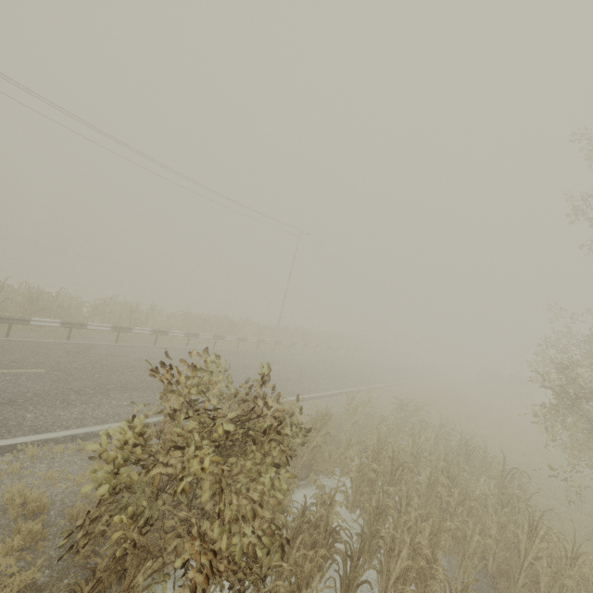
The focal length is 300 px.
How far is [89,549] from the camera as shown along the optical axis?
4.49 m

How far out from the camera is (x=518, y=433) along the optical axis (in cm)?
1931

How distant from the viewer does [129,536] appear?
3787 millimetres

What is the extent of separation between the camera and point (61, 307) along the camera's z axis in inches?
566

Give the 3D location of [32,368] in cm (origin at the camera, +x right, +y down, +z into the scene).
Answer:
(-834, 227, 938)

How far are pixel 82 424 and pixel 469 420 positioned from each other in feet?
67.2

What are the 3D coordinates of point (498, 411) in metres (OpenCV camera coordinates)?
(16.60, 9.46, 24.31)

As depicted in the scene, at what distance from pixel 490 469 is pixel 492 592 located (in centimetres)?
365

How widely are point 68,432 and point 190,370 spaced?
4795 mm

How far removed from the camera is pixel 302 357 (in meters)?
24.1

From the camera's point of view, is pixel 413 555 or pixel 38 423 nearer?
pixel 413 555

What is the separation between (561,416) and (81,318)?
22107 mm

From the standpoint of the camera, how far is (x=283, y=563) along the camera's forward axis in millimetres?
4051

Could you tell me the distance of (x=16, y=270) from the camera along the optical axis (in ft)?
103

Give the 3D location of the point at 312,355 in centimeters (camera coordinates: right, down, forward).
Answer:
(145, 526, 2648)

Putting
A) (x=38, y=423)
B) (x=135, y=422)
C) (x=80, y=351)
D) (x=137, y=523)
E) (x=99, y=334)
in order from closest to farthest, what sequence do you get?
(x=135, y=422) → (x=137, y=523) → (x=38, y=423) → (x=80, y=351) → (x=99, y=334)

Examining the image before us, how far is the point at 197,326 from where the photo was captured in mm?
23125

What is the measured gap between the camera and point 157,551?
396 cm

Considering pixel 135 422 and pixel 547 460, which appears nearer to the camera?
pixel 135 422

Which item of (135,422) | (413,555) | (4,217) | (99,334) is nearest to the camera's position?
(135,422)

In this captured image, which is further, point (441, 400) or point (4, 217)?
point (4, 217)
